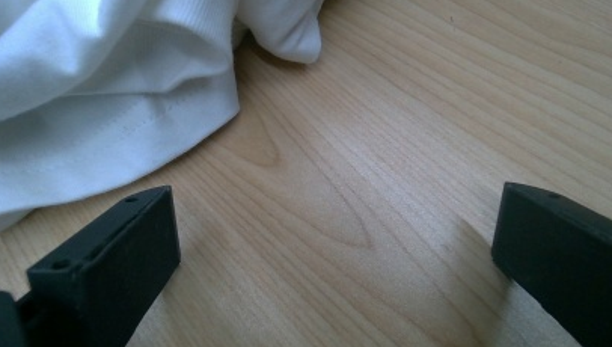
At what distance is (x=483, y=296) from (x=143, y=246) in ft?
0.30

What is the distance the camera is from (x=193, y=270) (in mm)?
96

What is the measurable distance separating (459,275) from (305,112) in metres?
0.07

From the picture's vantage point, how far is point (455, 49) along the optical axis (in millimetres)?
134

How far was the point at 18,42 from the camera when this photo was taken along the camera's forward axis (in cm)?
7.3

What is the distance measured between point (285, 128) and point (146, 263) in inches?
2.57

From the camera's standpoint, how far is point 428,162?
0.366 feet

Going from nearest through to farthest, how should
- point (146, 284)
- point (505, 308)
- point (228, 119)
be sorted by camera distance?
point (146, 284) → point (505, 308) → point (228, 119)

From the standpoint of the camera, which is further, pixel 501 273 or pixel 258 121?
pixel 258 121

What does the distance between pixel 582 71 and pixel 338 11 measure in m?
0.10

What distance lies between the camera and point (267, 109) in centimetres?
12.1

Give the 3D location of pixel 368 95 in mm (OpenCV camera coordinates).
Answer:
(24, -29, 124)

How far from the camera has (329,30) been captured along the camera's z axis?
13.9 centimetres

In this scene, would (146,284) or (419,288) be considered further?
(419,288)

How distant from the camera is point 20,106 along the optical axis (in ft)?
0.26

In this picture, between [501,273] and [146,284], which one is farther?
[501,273]

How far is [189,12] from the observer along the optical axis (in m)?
0.08

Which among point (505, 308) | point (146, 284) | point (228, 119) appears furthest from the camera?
point (228, 119)

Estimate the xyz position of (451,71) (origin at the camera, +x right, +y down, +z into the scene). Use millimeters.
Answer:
(57, -40, 129)

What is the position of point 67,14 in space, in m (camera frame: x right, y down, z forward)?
(-0.055, -0.037, 0.075)

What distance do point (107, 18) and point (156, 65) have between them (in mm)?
20

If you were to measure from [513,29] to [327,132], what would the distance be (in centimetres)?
9.7

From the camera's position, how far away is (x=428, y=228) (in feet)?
0.33
